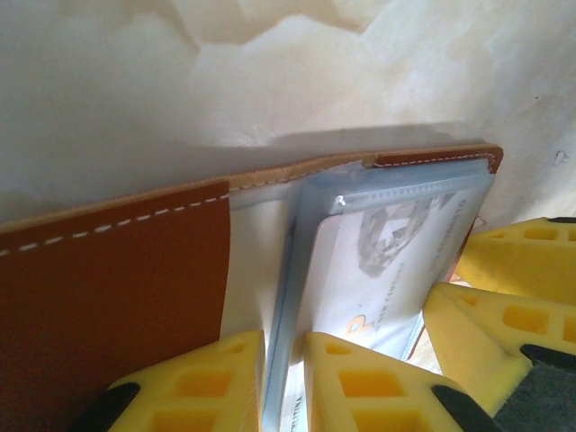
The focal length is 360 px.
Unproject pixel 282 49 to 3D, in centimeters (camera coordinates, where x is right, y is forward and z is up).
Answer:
(0.0, 6.4, 3.1)

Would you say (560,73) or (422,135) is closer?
(422,135)

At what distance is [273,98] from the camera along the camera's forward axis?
6.8 cm

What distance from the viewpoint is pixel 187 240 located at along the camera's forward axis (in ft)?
0.211

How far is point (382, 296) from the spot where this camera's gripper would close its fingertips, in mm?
31

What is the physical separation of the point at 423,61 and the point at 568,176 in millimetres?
139

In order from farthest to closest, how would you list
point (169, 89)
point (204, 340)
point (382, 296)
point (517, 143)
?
point (517, 143) → point (382, 296) → point (204, 340) → point (169, 89)

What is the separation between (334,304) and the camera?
0.292 feet

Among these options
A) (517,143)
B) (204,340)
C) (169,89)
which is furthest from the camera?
(517,143)

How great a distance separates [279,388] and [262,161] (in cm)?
6.5

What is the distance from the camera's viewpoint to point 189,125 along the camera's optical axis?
0.062 m

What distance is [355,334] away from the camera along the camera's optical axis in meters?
0.104

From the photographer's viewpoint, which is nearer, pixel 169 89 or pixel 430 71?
pixel 169 89

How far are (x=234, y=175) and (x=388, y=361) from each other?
49mm

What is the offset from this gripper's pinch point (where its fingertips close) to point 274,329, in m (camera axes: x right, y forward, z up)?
(-0.003, -0.002, 0.006)

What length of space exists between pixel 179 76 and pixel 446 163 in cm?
7.6

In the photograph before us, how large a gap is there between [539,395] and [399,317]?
0.041 m

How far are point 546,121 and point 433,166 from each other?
7.2 centimetres

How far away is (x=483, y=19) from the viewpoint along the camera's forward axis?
0.087 metres

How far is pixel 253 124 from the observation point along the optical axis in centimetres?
6.9

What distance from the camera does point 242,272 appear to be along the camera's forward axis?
3.03 inches

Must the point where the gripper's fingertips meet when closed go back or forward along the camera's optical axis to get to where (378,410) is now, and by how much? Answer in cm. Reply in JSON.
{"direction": "back", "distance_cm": 3.6}

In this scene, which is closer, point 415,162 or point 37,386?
point 37,386

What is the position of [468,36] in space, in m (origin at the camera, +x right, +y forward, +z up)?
(0.046, 0.087, 0.045)

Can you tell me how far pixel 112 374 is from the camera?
0.215ft

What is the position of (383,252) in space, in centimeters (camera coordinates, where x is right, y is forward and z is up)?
(2.5, 8.8, -0.8)

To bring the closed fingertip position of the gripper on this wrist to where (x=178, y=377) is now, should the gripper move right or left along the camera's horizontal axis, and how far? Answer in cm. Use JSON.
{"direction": "left", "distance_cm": 2.1}
